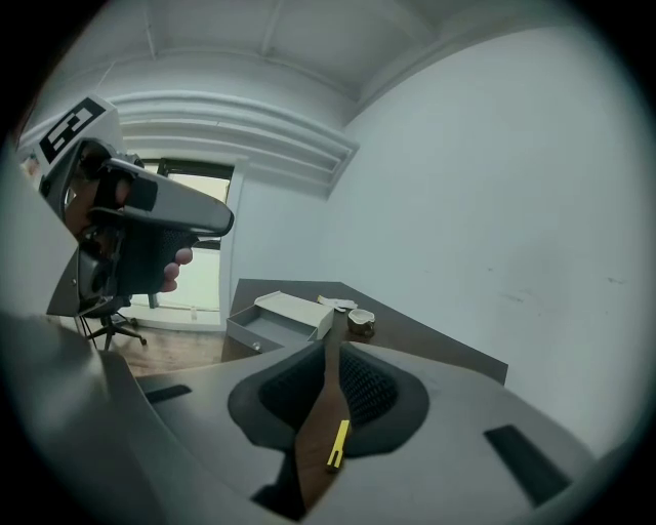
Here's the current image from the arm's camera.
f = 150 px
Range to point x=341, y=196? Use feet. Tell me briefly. Measured from the camera, point x=341, y=196 is 4.9 ft away.
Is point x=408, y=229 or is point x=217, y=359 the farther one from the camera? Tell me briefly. Of point x=408, y=229 and point x=217, y=359, the camera is farther from point x=217, y=359.
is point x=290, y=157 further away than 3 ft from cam Yes.
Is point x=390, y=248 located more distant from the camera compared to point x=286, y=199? No.
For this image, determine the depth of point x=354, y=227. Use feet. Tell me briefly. The range from the camera to point x=354, y=227 is 4.2 ft.
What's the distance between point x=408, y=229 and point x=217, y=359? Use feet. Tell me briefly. Measured in 3D, the distance from point x=408, y=229 to point x=217, y=359 is 6.0 ft.
